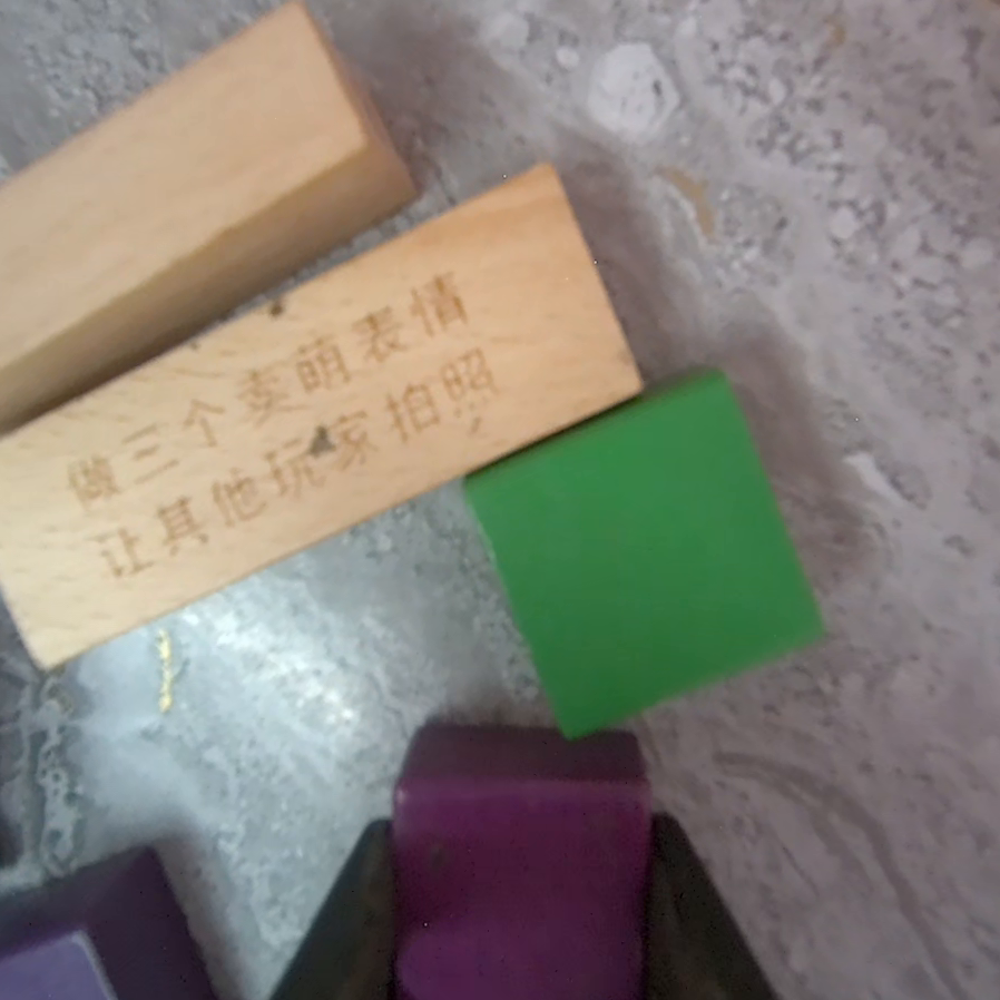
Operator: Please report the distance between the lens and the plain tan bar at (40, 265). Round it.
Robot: 7 cm.
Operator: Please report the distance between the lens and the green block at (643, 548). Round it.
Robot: 8 cm.
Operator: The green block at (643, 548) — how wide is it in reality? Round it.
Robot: 3 cm.
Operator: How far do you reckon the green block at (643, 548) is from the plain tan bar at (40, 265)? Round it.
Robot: 7 cm.
